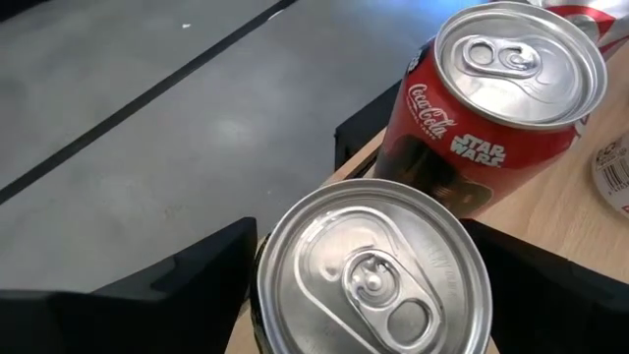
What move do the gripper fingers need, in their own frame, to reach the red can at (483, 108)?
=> right by 1.6 in, up by 1.7 in, forward by 0.1 in
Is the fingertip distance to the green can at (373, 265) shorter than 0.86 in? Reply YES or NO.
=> NO
